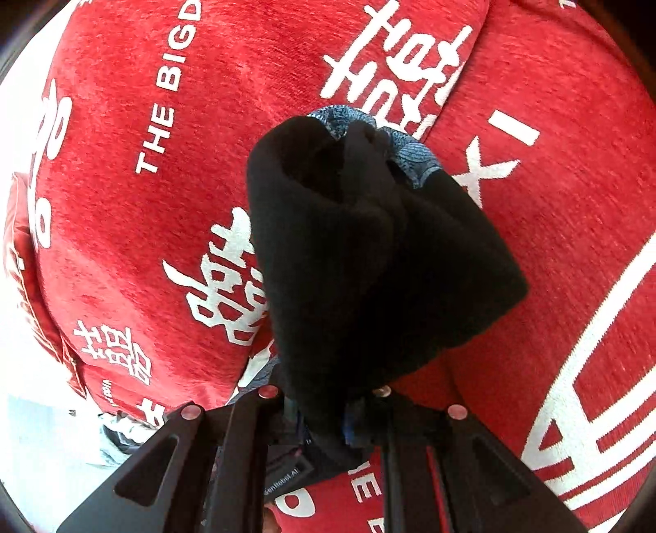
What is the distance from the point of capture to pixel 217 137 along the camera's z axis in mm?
221

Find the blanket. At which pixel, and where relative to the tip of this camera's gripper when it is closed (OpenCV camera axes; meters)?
(123, 205), offset (-0.269, -0.133, 0.122)

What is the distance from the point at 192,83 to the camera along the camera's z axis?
0.608 ft

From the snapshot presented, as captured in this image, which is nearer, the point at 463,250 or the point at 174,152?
the point at 463,250

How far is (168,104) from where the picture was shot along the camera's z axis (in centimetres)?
19.8

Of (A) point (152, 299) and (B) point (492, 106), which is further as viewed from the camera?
(A) point (152, 299)

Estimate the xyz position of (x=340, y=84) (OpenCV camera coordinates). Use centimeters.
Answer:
(1.5, -17.5, 18.1)

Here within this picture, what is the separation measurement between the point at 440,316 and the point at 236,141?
0.802ft

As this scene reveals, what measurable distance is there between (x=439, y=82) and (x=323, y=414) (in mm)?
276

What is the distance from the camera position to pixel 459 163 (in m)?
0.184

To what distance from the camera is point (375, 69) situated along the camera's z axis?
17.3cm

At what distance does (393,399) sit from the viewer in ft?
0.267

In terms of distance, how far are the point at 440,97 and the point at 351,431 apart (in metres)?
0.271

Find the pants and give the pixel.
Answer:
(369,246)

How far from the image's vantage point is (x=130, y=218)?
26.0 cm

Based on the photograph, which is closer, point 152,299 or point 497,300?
point 497,300

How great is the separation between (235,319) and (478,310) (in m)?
0.320

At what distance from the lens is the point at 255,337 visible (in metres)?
0.381

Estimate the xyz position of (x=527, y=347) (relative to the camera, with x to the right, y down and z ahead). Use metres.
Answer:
(0.144, 0.049, 0.130)
